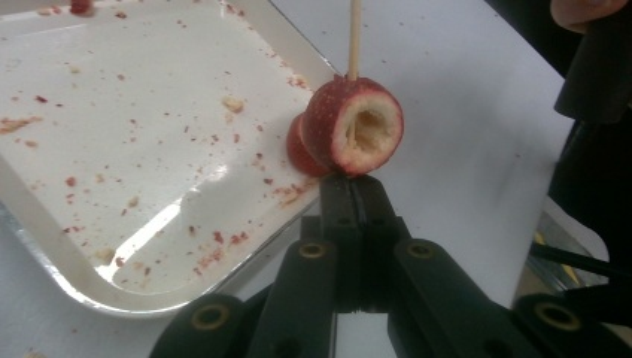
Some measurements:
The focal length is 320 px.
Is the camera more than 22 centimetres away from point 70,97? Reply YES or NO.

NO

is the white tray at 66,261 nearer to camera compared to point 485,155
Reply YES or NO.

YES

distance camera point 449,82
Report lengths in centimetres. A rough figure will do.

Roughly 26 centimetres from the viewpoint.

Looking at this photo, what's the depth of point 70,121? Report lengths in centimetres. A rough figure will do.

The depth is 12 centimetres.

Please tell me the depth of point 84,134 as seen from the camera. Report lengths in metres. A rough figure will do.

Depth: 0.12 metres.

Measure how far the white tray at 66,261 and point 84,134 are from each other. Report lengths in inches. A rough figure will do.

I'd say 2 inches.

